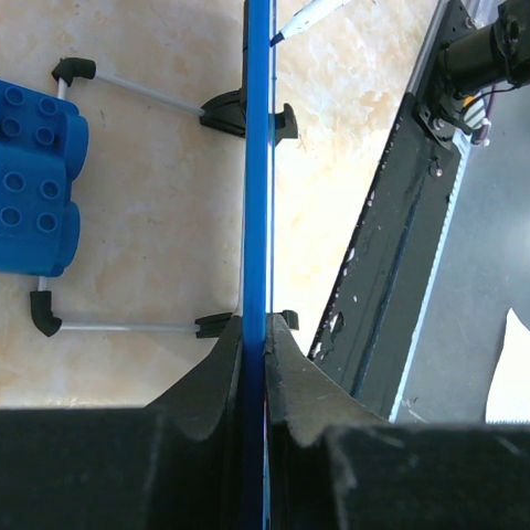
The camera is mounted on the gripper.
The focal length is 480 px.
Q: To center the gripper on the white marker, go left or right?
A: Right.
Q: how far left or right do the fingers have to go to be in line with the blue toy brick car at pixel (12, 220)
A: Left: 4.4 inches.
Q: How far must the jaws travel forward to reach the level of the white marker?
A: About 5.2 inches.
